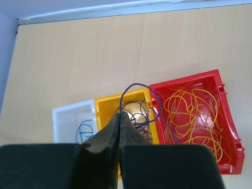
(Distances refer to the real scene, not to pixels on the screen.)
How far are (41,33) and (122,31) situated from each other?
31.7 cm

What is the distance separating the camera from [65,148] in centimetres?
3.3

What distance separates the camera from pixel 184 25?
1.184ft

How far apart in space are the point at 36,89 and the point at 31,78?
53 millimetres

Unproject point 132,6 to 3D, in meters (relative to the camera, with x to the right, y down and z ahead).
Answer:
(0.017, -0.246, 0.424)

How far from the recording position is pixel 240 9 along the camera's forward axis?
322 millimetres

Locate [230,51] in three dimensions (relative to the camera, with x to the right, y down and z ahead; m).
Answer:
(0.215, -0.091, 0.319)

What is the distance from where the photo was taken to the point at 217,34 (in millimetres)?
332

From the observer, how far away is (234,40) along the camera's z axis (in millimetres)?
319

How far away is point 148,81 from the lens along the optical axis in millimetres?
378

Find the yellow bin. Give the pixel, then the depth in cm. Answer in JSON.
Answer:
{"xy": [108, 103], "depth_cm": 33.1}

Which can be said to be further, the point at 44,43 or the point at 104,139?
the point at 44,43

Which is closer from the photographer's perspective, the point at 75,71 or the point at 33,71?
the point at 75,71

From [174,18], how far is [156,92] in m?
0.206

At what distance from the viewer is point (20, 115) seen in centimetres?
53.4

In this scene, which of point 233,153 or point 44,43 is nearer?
point 233,153

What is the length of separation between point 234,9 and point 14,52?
0.710 meters

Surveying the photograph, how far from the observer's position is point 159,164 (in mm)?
31
